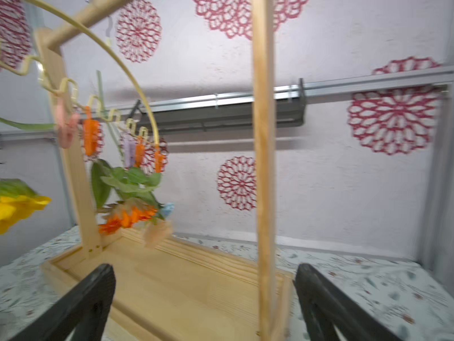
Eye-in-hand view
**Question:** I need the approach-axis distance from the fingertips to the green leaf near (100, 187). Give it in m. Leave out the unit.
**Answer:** 0.218

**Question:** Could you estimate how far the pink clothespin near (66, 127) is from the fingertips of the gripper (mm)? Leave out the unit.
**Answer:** 314

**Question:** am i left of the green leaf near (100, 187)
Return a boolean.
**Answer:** False

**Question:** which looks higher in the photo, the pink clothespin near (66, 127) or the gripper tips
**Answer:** The pink clothespin near (66, 127)

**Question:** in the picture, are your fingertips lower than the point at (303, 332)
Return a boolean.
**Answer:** False

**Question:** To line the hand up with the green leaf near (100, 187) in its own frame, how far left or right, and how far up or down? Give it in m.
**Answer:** 0.185 left, 0.090 down

